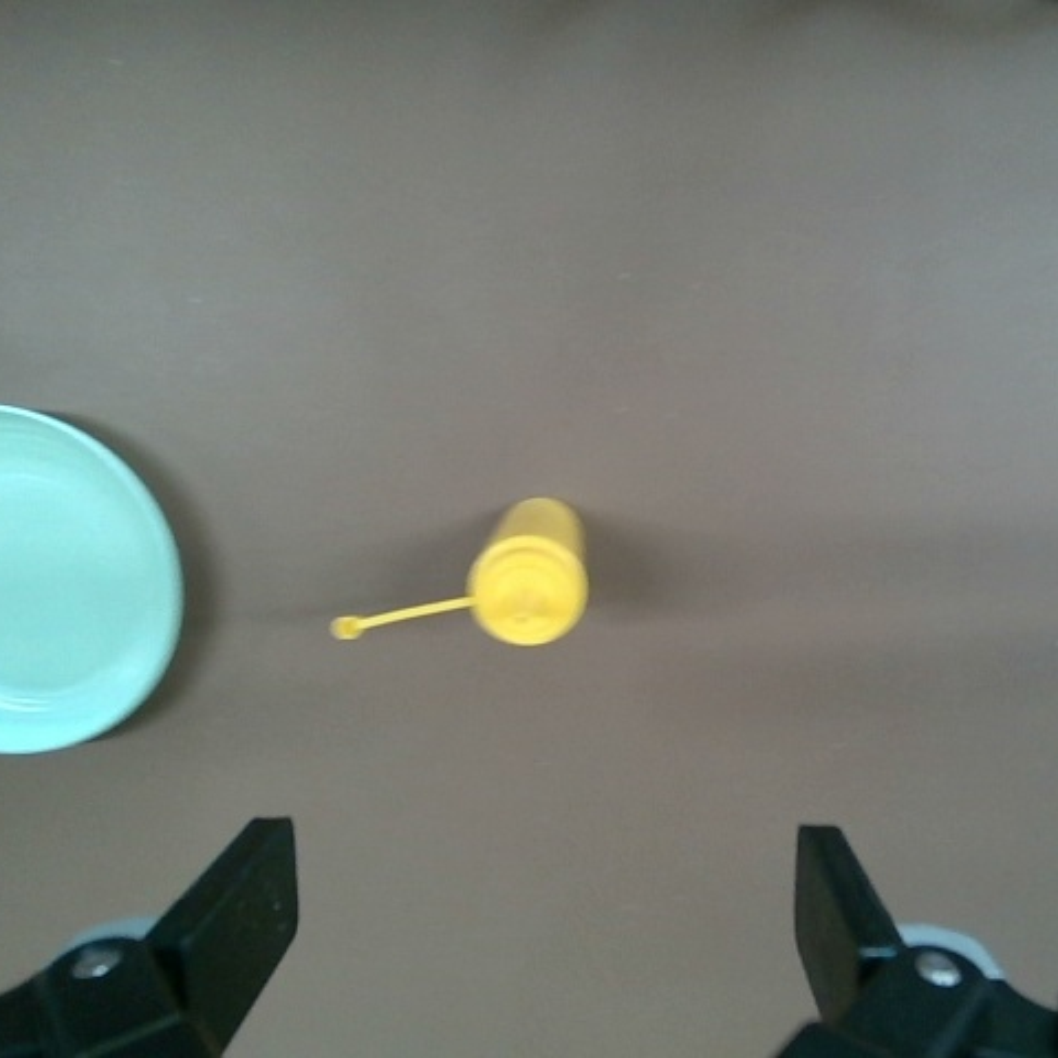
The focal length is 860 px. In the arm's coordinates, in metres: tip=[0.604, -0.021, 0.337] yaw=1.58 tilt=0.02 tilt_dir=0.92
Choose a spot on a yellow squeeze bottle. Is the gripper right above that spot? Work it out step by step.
Yellow squeeze bottle: pixel (527, 578)
Where the gripper would land: (570, 615)
Error right in the image ~ -0.017 m
Error up in the image ~ 0.017 m
Image right, in the arm's axes = (cos(yaw), sin(yaw)) = (cos(1.58), sin(1.58)) = (-0.009, 1.000)
Image up, in the arm's axes = (-sin(yaw), cos(yaw)) = (-1.000, -0.009)
Move = error right * image right + error up * image up = -0.017 * (-0.009, 1.000) + 0.017 * (-1.000, -0.009) = (-0.017, -0.017) m
Goal = tip + move = (0.604, -0.021) + (-0.017, -0.017) = (0.587, -0.038) m
Length of the move = sqrt((-0.017)**2 + (-0.017)**2) = 0.024 m
Lined up (within 0.02 m)? 0.024 >= 0.02, so no
